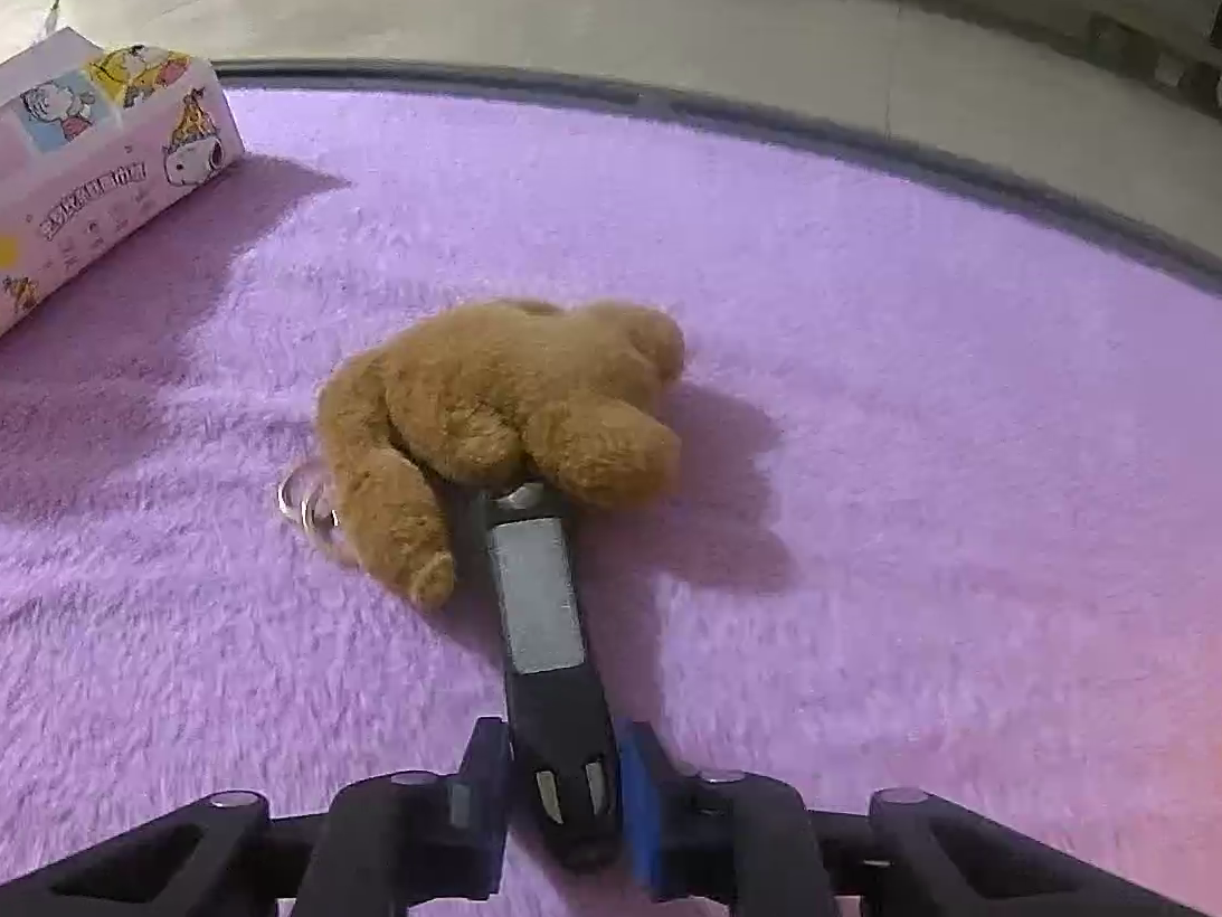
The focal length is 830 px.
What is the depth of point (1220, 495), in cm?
22.2
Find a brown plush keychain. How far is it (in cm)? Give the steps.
Pixel: (502, 391)
Edges: (328, 513), (682, 338)
Size in pixels = √((682 − 328)² + (513 − 338)²) = 395 px
Real size ≈ 10.4 cm
Depth = focal length × real size / size in pixels = 830 × 10.4 / 395 = 21.9 cm
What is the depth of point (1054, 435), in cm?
23.5
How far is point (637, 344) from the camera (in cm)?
21.3
